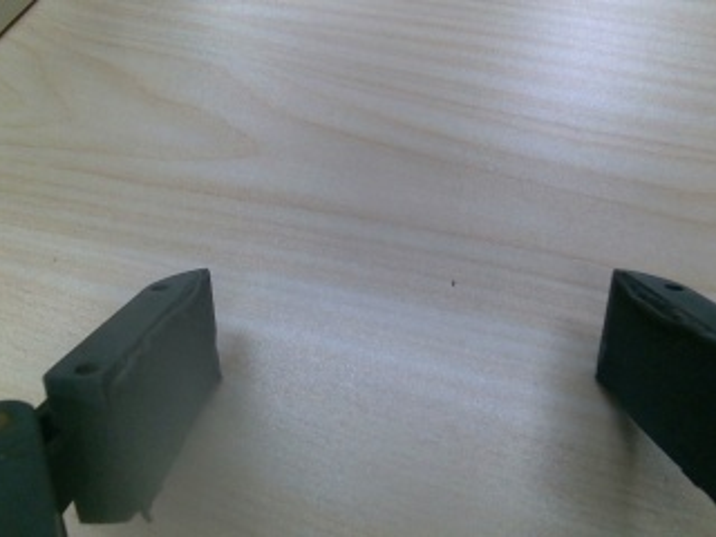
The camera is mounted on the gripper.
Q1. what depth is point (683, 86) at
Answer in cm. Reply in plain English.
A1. From the lens, point (683, 86) is about 16.0 cm away.

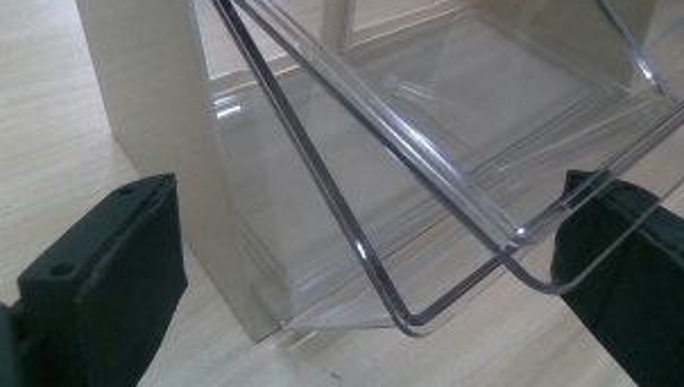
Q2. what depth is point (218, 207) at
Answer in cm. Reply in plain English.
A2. From the lens, point (218, 207) is about 13.9 cm away.

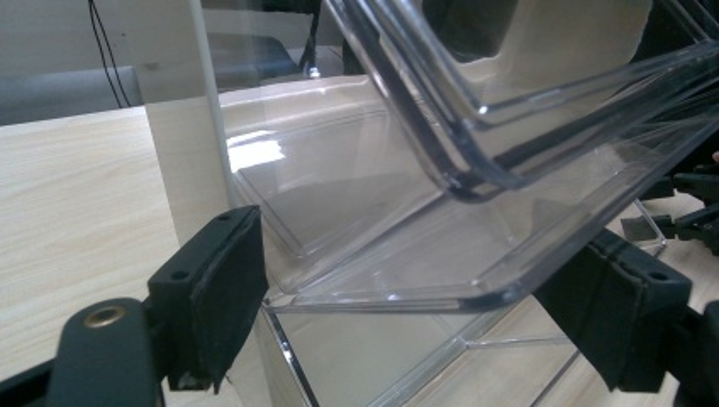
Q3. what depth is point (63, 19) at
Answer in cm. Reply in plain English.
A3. From the lens, point (63, 19) is about 113.6 cm away.

